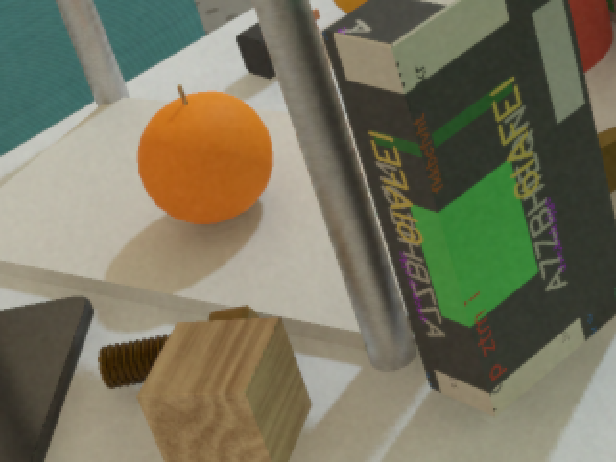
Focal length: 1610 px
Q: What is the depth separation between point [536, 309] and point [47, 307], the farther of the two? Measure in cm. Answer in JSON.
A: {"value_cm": 14.7}
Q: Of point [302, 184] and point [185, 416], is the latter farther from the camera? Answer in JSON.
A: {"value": false}
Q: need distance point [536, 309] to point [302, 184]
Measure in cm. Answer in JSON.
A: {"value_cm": 20.3}
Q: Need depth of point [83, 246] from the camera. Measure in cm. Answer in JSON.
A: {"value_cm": 80.8}
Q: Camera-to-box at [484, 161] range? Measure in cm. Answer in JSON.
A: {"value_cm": 58.4}
